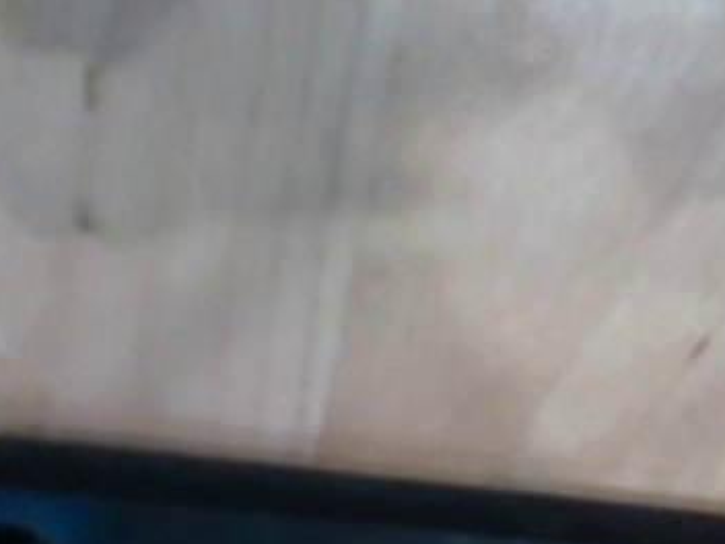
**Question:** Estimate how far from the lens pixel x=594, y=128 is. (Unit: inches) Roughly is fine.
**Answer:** About 4 in

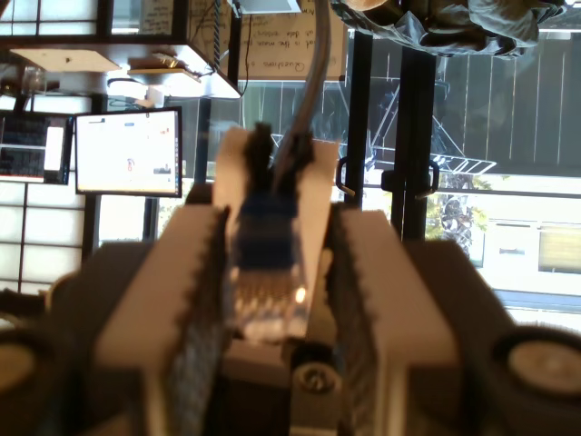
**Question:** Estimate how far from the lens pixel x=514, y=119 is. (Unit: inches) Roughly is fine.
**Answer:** About 118 in

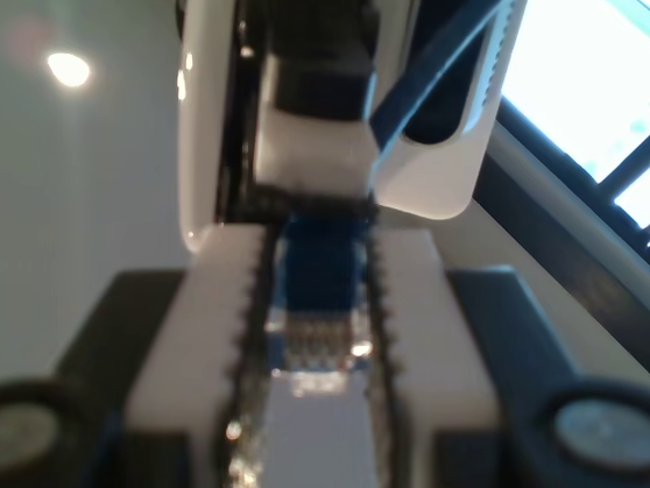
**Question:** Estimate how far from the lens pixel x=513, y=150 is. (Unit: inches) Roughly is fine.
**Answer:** About 79 in

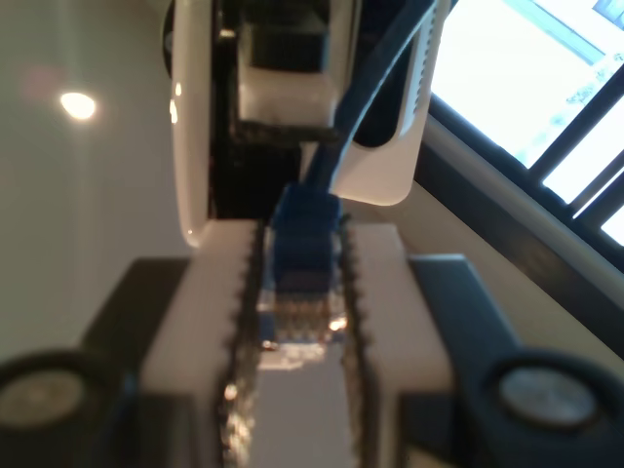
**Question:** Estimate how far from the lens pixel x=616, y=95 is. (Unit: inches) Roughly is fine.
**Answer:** About 78 in

